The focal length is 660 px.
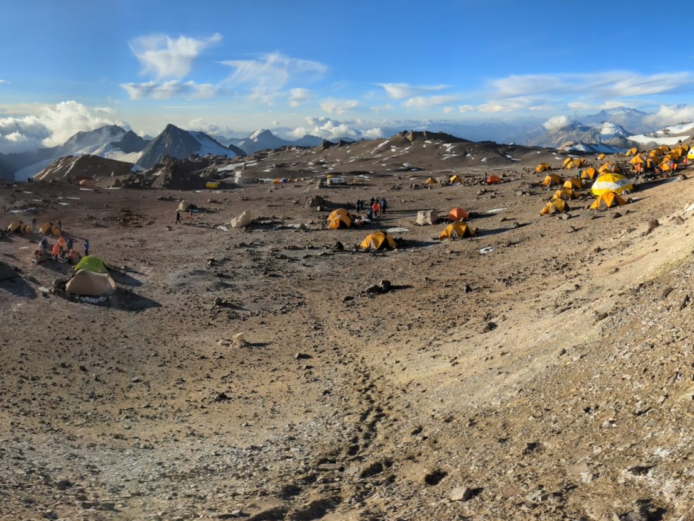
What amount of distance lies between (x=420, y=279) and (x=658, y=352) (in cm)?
1821

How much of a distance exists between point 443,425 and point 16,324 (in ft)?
59.8

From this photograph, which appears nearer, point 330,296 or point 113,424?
point 113,424

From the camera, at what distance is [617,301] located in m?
17.1

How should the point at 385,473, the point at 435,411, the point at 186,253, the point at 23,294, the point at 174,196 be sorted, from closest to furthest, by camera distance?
the point at 385,473, the point at 435,411, the point at 23,294, the point at 186,253, the point at 174,196

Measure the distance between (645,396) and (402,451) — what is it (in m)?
4.73

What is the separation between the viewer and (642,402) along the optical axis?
11369mm

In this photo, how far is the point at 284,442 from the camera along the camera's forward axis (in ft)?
48.9

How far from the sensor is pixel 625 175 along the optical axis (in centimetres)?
5236

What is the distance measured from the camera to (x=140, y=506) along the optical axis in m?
12.0

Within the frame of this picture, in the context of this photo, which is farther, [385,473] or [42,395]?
[42,395]

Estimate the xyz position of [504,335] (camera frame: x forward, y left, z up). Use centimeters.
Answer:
(1918, -455, -219)

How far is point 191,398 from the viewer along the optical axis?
60.9ft

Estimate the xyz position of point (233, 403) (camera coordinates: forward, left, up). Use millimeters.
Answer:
(18001, 3101, -3896)

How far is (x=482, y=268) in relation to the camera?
3181 cm

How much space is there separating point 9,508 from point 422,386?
968cm

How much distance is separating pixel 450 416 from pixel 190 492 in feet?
18.5

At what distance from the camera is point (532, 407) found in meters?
13.2

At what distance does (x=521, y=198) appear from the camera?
51.9 meters

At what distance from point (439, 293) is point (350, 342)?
252 inches

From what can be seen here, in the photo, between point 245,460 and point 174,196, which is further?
point 174,196

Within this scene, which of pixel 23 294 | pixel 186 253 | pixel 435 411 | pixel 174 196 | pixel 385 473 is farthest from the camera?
pixel 174 196

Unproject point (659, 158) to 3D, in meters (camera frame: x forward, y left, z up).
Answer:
(61.42, -28.99, 9.47)
